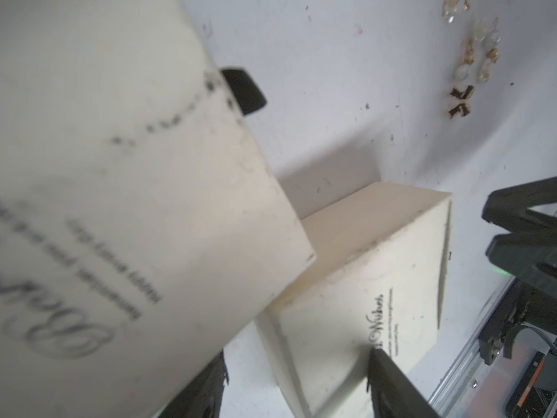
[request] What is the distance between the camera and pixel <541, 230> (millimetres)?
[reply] About 103 mm.
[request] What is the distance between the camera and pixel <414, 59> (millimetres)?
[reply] About 117 mm.
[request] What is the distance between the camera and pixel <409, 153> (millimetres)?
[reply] About 133 mm.
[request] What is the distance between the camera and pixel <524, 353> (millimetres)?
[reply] About 418 mm.
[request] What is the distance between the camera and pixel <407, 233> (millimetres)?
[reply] About 86 mm.
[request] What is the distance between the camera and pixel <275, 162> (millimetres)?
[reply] About 90 mm.
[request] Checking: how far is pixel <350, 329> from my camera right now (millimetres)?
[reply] About 84 mm from the camera.
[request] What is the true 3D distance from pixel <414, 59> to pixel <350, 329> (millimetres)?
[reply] My estimate is 120 mm.
